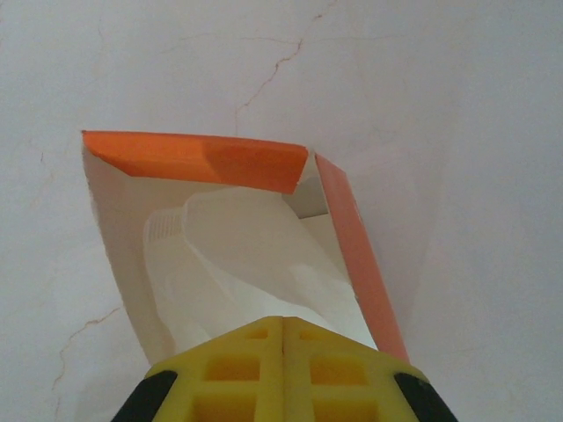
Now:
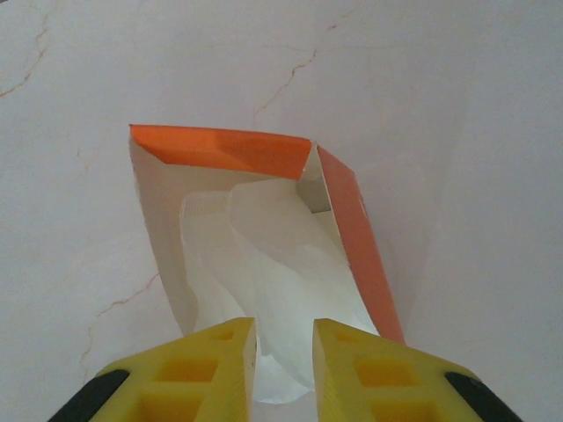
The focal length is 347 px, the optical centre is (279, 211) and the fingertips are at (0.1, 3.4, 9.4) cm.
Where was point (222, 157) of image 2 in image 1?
[198, 169]
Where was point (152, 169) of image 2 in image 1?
[112, 183]
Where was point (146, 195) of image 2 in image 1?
[106, 216]
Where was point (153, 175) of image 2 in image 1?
[113, 191]
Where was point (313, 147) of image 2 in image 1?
[310, 156]
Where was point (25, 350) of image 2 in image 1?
out of view
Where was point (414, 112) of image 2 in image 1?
[407, 107]
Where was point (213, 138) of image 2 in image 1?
[186, 146]
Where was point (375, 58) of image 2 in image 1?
[364, 50]
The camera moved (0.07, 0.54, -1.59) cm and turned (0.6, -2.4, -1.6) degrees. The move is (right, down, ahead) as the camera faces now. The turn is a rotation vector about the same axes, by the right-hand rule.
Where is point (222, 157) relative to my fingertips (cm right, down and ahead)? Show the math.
Same point in image 1: (198, 169)
Lens distortion: small
Without the rotation = (198, 169) rotated by (-0.6, 2.4, 1.6) degrees = (214, 171)
Parallax in y = 171 − 157 = 14 px
Pixels from centre = 171 − 211 = -40 px
Depth = (focal length × move down − pixels from centre × move ahead) / parallax = (347 × 0.54 − (-40) × (-1.59)) / 14 = (187.38 − 63.6) / 14 = 123.78 / 14 = 8.8 cm
Right of the camera = (x − centre x) × depth / focal length = (222 − 279) × 8.8 / 347 = -1.4 cm
Down from the camera = (y − centre y) × depth / focal length = (157 − 211) × 8.8 / 347 = -1.4 cm
From the fingertips = (right, down, depth) − fingertips = (-1.4, -1.4, 8.8) − (0.1, 3.4, 9.4) = (-1.5, -4.8, -0.6) cm
Between the fingers? no
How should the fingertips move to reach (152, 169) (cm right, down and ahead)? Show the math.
Same point in image 1: (112, 183)
Lens distortion: small
Without the rotation = (112, 183) rotated by (-0.6, 2.4, 1.6) degrees = (130, 183)
Parallax in x = 130 − 152 = -22 px
Pixels from centre = 130 − 279 = -149 px
Depth = (focal length × move right − pixels from centre × move ahead) / parallax = (347 × 0.07 − (-149) × (-1.59)) / (-22) = (24.29 − 236.91) / (-22) = -212.62 / (-22) = 9.7 cm
Right of the camera = (x − centre x) × depth / focal length = (152 − 279) × 9.7 / 347 = -3.6 cm
Down from the camera = (y − centre y) × depth / focal length = (169 − 211) × 9.7 / 347 = -1.2 cm
From the fingertips = (right, down, depth) − fingertips = (-3.6, -1.2, 9.7) − (0.1, 3.4, 9.4) = (-3.7, -4.6, 0.3) cm
Between the fingers? no
